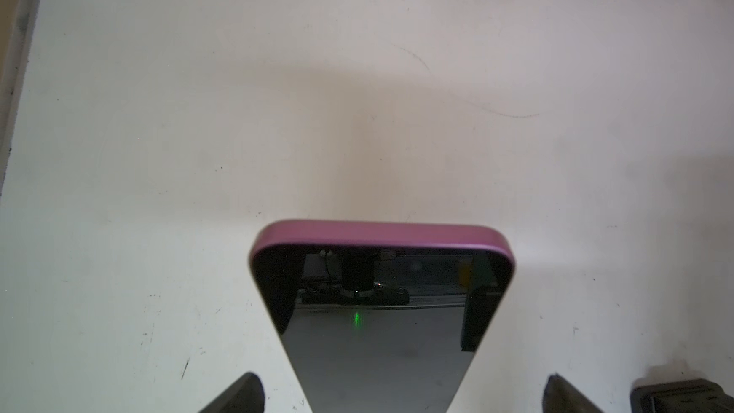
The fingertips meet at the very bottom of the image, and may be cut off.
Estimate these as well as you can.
Prompt: how far ahead along the gripper direction is the purple-edged black phone at (380, 352)
Measure in centimeters.
Response: 1.3 cm

Prompt: Tell me the sideways distance I'd have to cover to line up with the purple-edged black phone at (380, 352). Measure in centimeters.
Response: left by 0.8 cm

